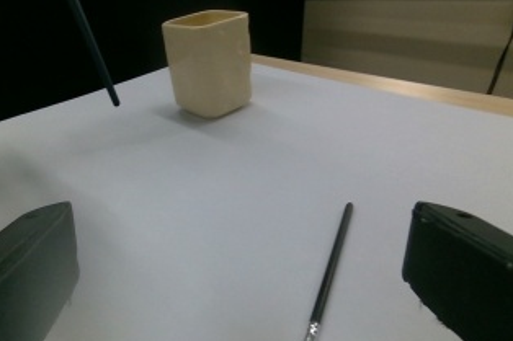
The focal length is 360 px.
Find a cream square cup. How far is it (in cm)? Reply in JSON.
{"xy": [205, 35], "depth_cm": 37.9}
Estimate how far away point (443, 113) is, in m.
0.377
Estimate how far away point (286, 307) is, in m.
0.209
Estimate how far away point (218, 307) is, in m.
0.215
